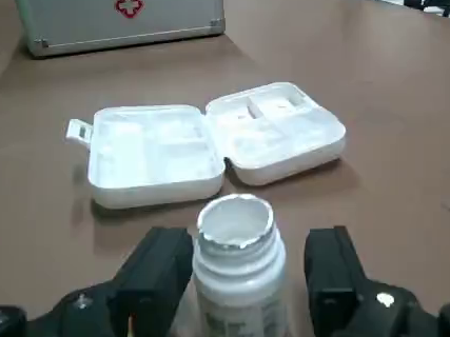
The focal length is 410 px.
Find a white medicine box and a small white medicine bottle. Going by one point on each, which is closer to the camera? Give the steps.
White medicine box: at (209, 141), depth ≈ 27.1 cm
Small white medicine bottle: at (237, 274), depth ≈ 12.9 cm
Compare the depths: 12.9 < 27.1
Closer to the camera: small white medicine bottle
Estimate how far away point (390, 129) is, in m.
0.308
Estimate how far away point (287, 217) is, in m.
0.220
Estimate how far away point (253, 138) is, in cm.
26.7
